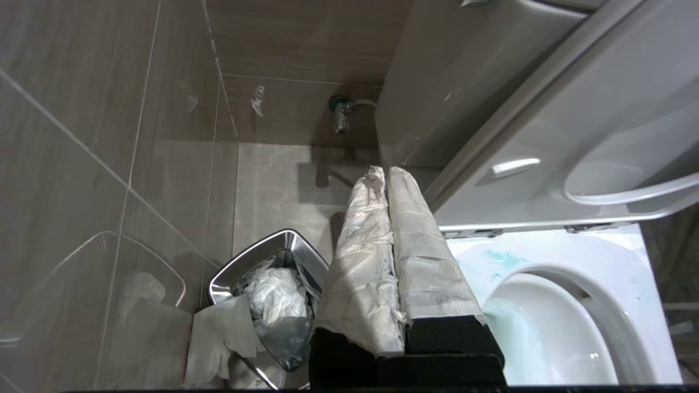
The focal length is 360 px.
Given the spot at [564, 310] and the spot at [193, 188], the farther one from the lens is the spot at [564, 310].
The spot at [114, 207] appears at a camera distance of 256 millimeters.
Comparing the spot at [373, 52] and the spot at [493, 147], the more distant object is the spot at [373, 52].
